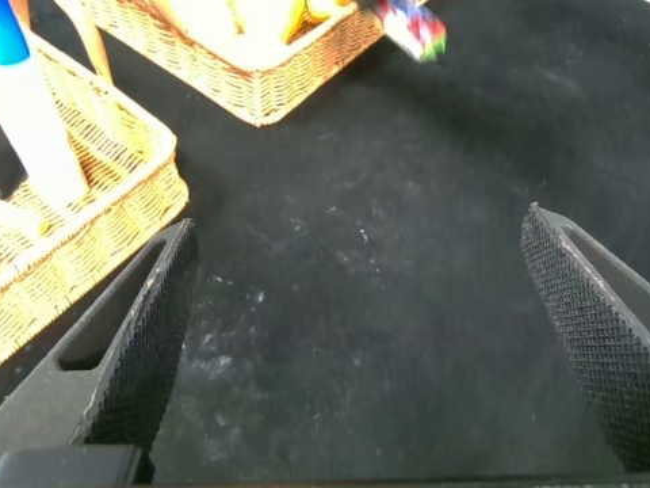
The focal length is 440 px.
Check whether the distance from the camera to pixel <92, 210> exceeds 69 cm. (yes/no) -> no
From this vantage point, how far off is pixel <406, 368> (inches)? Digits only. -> 12.4
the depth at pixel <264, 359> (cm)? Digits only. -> 31.2
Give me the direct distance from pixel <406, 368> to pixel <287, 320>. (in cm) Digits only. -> 9.4
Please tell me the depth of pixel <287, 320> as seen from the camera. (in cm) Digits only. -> 32.9
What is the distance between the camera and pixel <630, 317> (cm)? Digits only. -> 8.3
